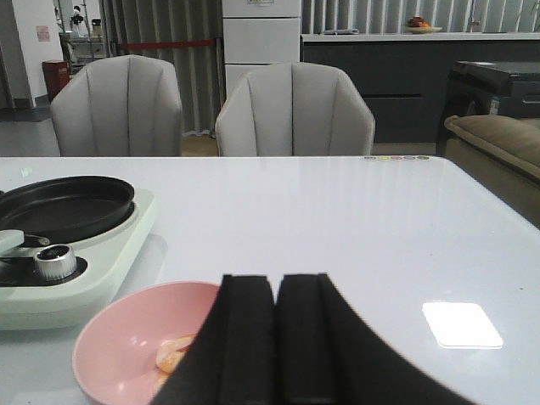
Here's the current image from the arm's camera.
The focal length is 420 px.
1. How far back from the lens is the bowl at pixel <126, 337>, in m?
0.346
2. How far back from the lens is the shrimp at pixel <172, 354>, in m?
0.339
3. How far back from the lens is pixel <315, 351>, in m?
0.088
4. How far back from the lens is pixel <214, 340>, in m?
0.089
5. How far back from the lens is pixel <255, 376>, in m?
0.078
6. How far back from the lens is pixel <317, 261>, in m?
0.516
